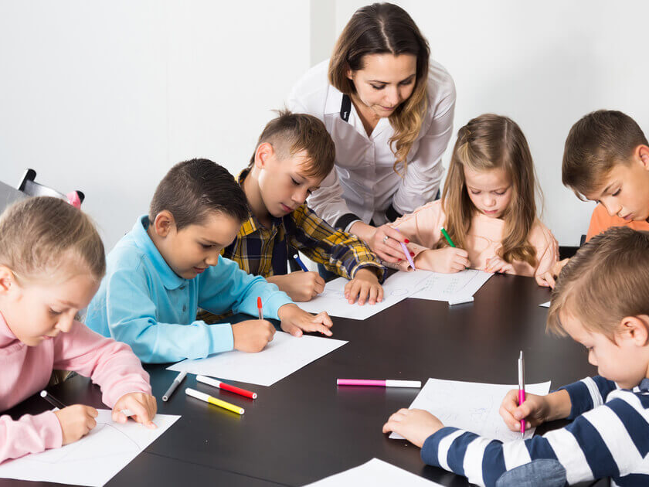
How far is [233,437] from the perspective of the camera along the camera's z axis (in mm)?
1008

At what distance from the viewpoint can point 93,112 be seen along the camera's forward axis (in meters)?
4.03

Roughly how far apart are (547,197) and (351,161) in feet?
3.91

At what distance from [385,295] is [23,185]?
1.59 m

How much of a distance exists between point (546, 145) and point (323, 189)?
1242mm

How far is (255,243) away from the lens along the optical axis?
197 cm

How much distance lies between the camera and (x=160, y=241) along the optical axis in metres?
1.45

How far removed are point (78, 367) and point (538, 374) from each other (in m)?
0.76

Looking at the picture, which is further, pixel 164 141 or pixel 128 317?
pixel 164 141

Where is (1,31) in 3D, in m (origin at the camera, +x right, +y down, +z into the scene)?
(-1.70, -1.11, 3.94)

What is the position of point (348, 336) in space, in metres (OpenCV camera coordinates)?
(0.05, 0.18, 1.44)

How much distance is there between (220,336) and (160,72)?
2.79 meters

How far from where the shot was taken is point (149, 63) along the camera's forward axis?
3856 millimetres

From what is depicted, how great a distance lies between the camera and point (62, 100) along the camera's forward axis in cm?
402

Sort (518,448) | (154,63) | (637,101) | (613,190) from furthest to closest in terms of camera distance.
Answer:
(154,63) > (637,101) > (613,190) > (518,448)

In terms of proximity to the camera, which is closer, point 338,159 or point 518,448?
point 518,448

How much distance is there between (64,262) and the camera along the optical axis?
3.31 feet

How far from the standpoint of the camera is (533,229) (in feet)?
7.03

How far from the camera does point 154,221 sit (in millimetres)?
1448

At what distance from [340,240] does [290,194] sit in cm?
25

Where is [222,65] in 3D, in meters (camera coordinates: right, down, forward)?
(-0.49, -0.86, 3.58)

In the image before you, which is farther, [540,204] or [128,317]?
[540,204]

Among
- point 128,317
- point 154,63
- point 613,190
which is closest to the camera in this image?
point 128,317
